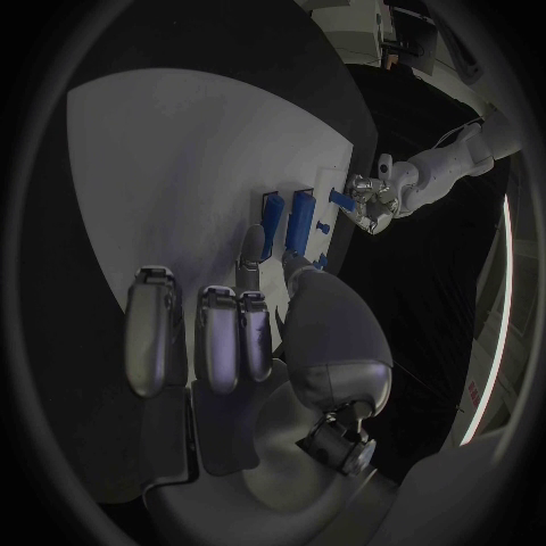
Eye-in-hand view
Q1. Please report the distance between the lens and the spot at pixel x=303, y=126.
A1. From where the picture was taken, the spot at pixel x=303, y=126 is about 12.8 centimetres away.

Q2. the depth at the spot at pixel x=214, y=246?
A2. The distance from the camera to the spot at pixel x=214, y=246 is 11.2 centimetres.

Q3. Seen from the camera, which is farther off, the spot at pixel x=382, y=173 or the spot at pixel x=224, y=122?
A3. Of the spot at pixel x=382, y=173 and the spot at pixel x=224, y=122, the more distant from the viewpoint is the spot at pixel x=382, y=173.

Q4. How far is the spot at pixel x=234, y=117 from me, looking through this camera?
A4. The z-distance from the camera to the spot at pixel x=234, y=117 is 8.0 centimetres.

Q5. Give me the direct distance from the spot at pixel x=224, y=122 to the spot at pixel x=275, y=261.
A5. The direct distance between the spot at pixel x=224, y=122 and the spot at pixel x=275, y=261 works out to 14.1 centimetres.

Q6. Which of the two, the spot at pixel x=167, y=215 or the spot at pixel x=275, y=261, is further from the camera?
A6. Checking the spot at pixel x=167, y=215 against the spot at pixel x=275, y=261, the farther from the camera turns out to be the spot at pixel x=275, y=261.

